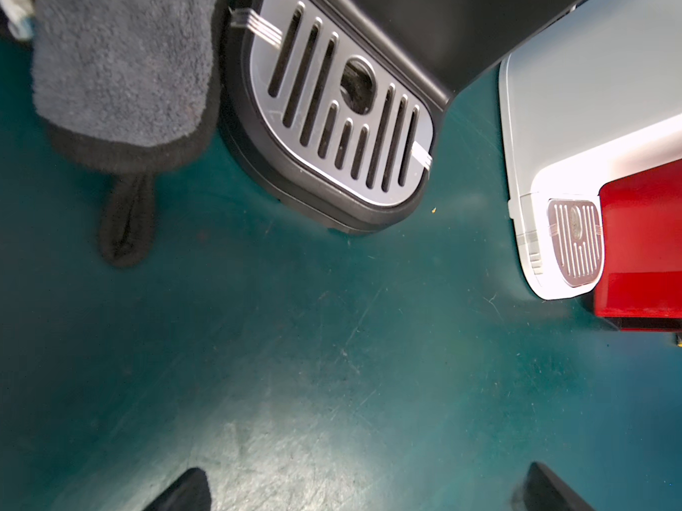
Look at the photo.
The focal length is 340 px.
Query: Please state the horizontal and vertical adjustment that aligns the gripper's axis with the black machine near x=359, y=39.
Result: 3 millimetres left / 106 millimetres up
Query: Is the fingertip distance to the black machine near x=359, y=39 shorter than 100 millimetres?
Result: no
